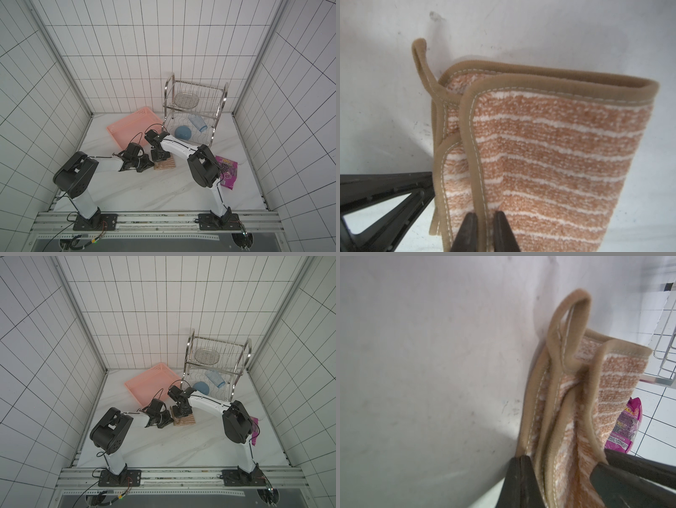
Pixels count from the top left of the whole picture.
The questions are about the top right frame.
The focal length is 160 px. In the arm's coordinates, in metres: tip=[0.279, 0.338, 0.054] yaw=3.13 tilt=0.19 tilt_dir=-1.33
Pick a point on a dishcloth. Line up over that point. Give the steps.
Dishcloth: at (546, 160)
Spot straight below the gripper: (487, 220)
Gap right in the image ≈ 0.035 m
Gap up in the image ≈ 0.034 m
Image right, in the arm's axes = (cos(yaw), sin(yaw)) = (cos(3.13), sin(3.13)) = (-1.000, 0.012)
Image up, in the arm's axes = (-sin(yaw), cos(yaw)) = (-0.012, -1.000)
Move = gap right × image right + gap up × image up = 0.035 × (-1.000, 0.012) + 0.034 × (-0.012, -1.000) = (-0.035, -0.034) m
Goal = tip + move = (0.279, 0.338) + (-0.035, -0.034) = (0.244, 0.304) m
Length of the move = √((-0.035)² + (-0.034)²) = 0.049 m
Lined up to begin with (within 0.02 m)? 0.049 ≥ 0.02, so no
